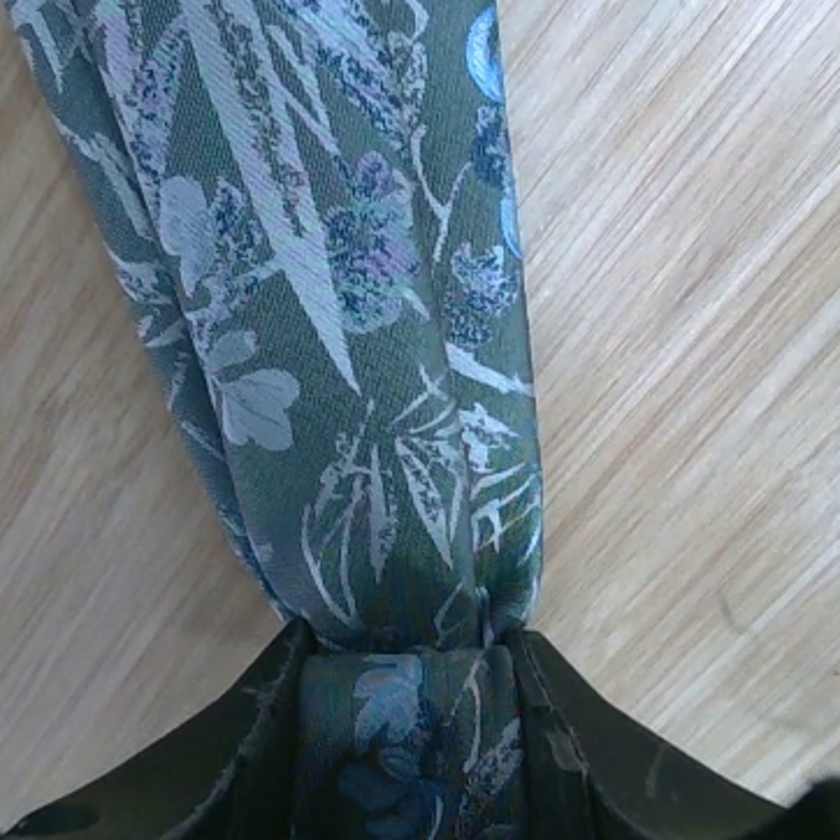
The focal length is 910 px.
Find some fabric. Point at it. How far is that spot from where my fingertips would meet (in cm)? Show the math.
Where the fingertips would meet: at (413, 622), depth ≈ 14.9 cm
Fabric: at (279, 117), depth ≈ 10.2 cm
Forward = object depth - fingertip depth = 10.2 - 14.9 = -4.7 cm
Right of the fingertips ≈ -1.4 cm
Down from the fingertips ≈ -6.3 cm
Distance = √(forward² + right² + down²) = √((-4.7)² + (-1.4)² + (-6.3)²) = 8.0 cm
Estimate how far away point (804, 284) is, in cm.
13.2
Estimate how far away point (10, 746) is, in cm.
15.5
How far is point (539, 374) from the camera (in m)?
0.133
